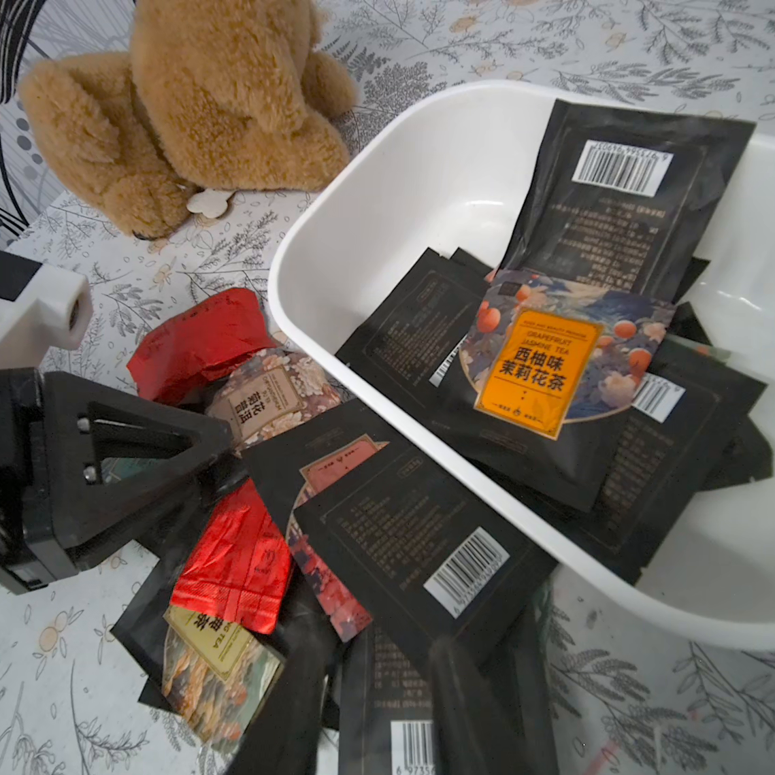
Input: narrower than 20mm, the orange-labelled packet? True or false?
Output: False
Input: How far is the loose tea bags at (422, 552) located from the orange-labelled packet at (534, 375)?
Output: ~83mm
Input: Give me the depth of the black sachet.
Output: ~165mm
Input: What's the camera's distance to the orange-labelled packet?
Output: ~193mm
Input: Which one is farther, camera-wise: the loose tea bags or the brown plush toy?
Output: The brown plush toy
